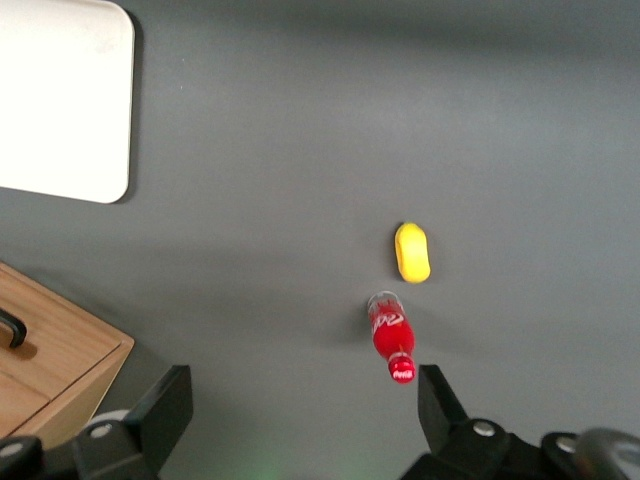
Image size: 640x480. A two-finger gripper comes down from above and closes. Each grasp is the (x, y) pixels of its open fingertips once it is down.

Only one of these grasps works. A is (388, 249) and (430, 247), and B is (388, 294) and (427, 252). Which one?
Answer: A

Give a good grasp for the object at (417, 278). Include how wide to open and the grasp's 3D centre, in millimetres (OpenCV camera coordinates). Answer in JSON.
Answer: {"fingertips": [[389, 253], [430, 247]], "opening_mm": 59, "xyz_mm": [123, 15, 556]}

